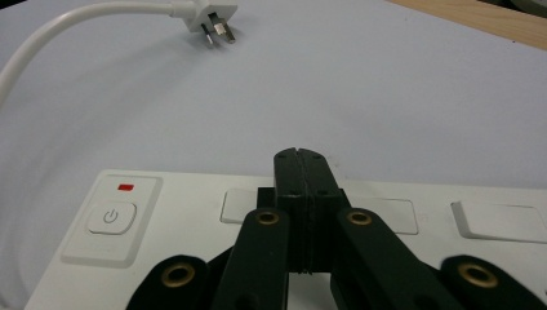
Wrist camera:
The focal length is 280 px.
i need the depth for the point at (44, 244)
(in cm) Roughly 13.3 cm.
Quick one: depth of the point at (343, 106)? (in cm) The point at (343, 106) sits about 17.4 cm away.
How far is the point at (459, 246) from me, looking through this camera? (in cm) Depth: 9.6 cm.
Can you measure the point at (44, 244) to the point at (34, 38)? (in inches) ~4.2 in
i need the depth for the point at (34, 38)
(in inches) Estimated at 5.7 in.
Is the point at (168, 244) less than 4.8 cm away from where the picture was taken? no
